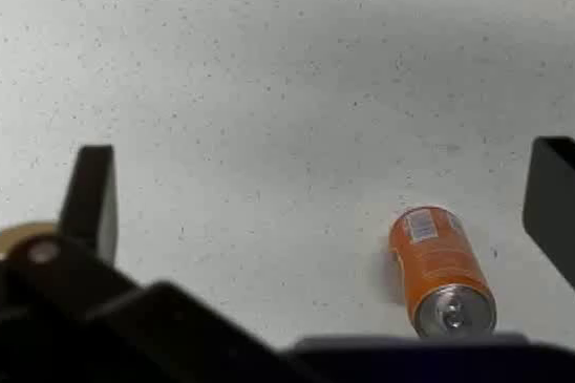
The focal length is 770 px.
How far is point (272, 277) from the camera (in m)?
0.636
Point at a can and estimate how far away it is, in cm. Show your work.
Position in the image: (447, 294)
Opposite edges: (403, 283), (477, 263)
Apparent span = √((477 − 403)² + (283 − 263)²) = 77 px
True span ≈ 5.2 cm
Distance from the camera = focal length × true span / apparent span = 770 × 5.2 / 77 = 52.0 cm
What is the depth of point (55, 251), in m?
0.113
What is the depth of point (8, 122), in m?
0.612
